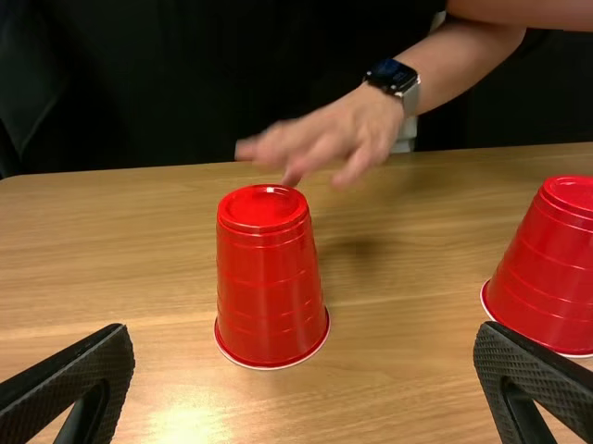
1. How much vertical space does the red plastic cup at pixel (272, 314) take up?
11.0 centimeters
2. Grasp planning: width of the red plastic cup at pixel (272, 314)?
7.2 centimeters
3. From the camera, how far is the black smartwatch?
33.8 centimeters
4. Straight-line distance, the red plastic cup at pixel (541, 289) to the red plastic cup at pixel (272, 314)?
20.8 centimeters
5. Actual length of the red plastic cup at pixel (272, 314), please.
13.5 centimeters
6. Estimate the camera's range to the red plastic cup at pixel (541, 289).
27.8 centimeters
